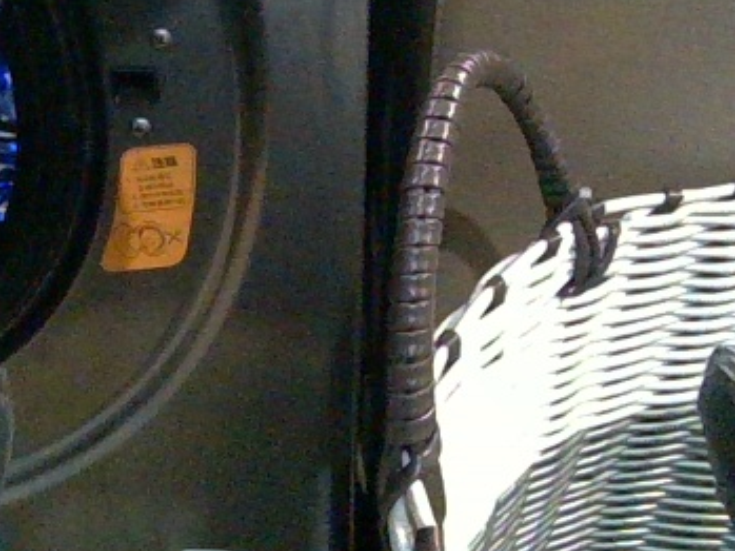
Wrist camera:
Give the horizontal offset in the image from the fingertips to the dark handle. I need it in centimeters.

Right 3.2 cm

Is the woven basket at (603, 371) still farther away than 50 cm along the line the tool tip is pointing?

No

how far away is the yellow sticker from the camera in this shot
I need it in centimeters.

About 35.5 cm

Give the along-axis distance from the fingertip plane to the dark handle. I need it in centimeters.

About 9.1 cm

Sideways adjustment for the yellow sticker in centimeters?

Left 5.8 cm

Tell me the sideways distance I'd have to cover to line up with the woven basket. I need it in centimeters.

Right 13.7 cm

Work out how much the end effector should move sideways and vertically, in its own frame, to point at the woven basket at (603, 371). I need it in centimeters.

Right 13.7 cm, down 17.9 cm

